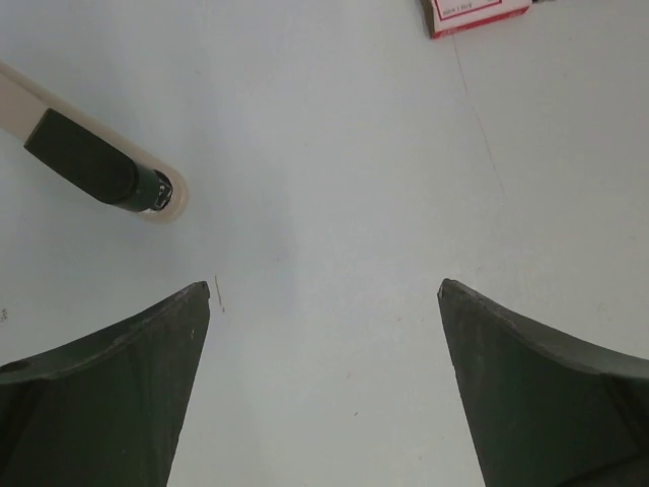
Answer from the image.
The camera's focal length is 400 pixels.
tool tip to the box at pixel x=449, y=17 (inches) = 8
